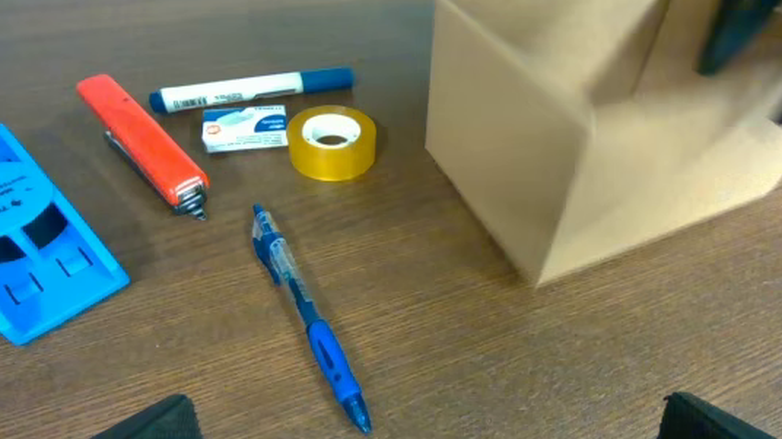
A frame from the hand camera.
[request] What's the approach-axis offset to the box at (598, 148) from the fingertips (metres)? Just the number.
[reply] 0.122
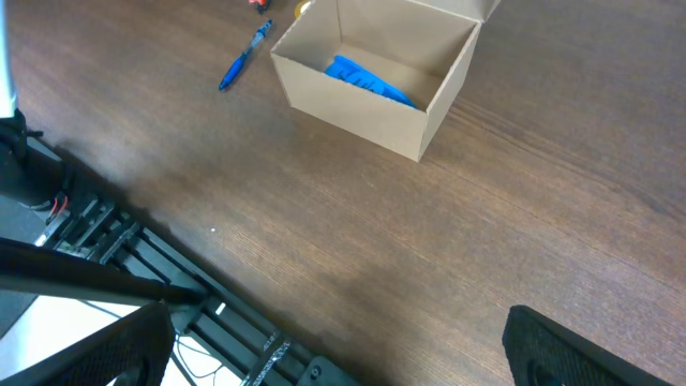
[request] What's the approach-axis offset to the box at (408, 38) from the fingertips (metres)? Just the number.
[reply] 0.417
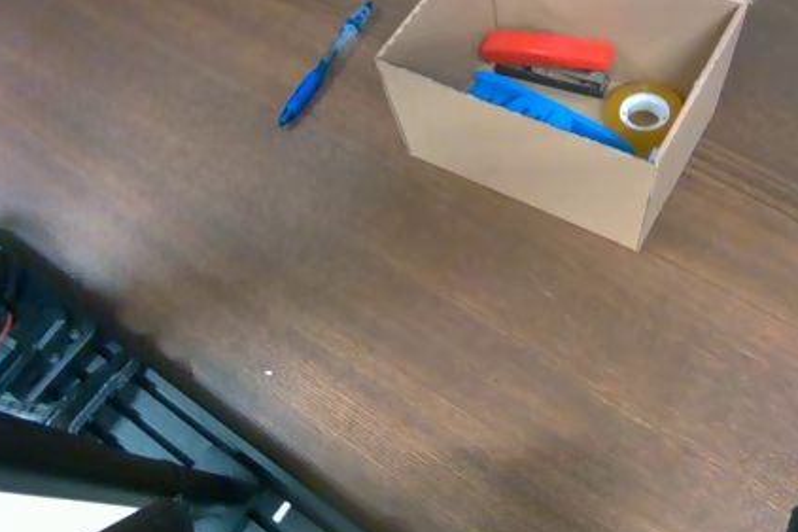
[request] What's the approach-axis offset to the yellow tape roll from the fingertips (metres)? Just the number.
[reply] 0.405
